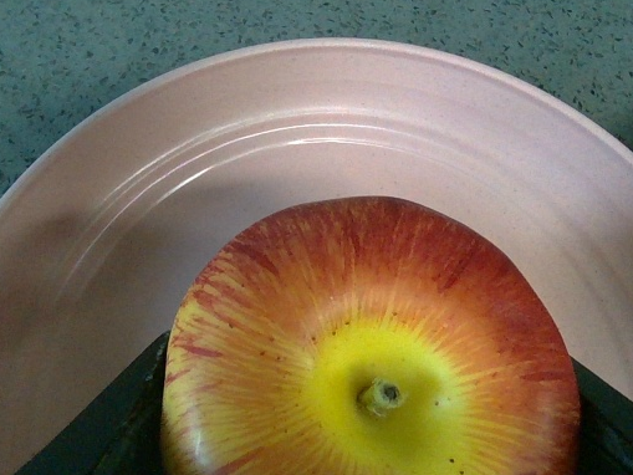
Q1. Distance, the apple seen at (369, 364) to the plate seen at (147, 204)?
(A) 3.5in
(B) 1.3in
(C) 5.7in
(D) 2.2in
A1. A

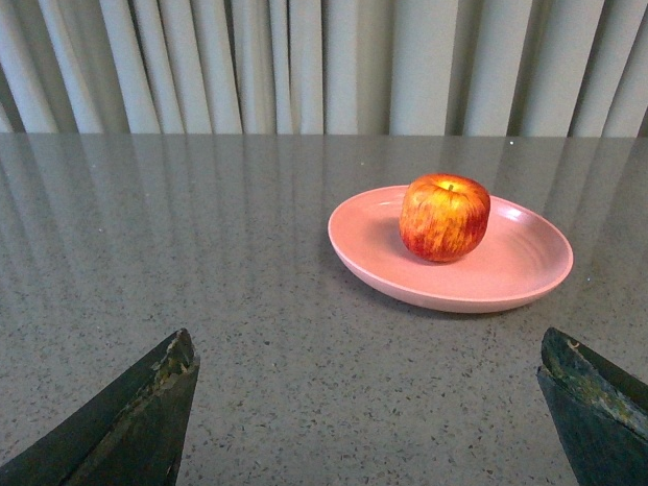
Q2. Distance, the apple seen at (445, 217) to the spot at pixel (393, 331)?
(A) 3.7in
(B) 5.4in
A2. A

